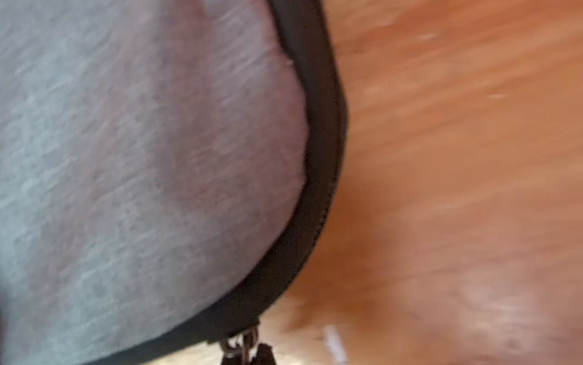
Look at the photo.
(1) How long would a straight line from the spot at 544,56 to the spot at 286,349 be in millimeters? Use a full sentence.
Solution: Measured in 3D, the distance from the spot at 544,56 to the spot at 286,349 is 109 mm.
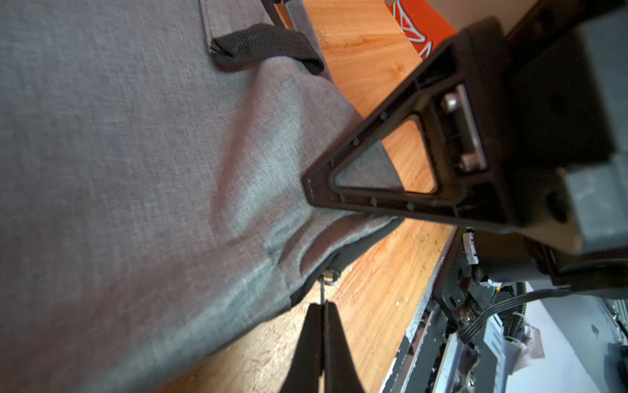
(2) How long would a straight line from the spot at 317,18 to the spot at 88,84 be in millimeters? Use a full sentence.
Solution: Measured in 3D, the distance from the spot at 317,18 to the spot at 88,84 is 251 mm.
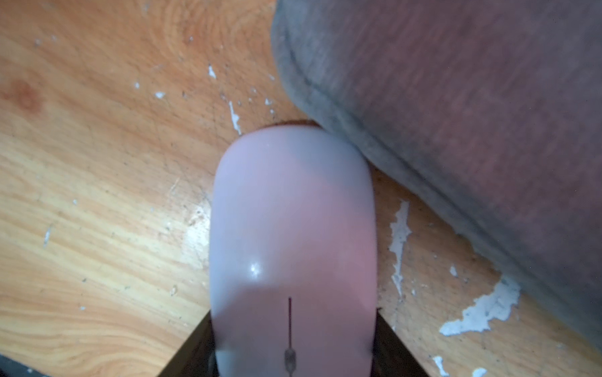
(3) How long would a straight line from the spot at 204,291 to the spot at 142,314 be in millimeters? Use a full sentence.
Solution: Measured in 3D, the distance from the spot at 204,291 to the spot at 142,314 is 33 mm.
